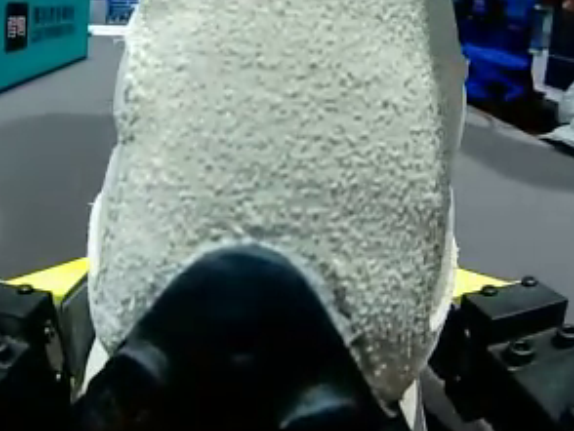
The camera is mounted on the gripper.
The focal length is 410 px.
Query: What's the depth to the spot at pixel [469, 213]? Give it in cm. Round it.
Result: Around 23 cm.
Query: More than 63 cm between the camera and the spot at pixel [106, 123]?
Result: no
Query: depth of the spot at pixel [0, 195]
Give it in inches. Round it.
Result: Estimated at 7 in.
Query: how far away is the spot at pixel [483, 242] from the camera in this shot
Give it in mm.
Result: It's 201 mm away.
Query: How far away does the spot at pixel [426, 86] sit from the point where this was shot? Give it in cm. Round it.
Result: It's about 5 cm away.
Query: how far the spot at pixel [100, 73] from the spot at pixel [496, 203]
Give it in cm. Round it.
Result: ~51 cm
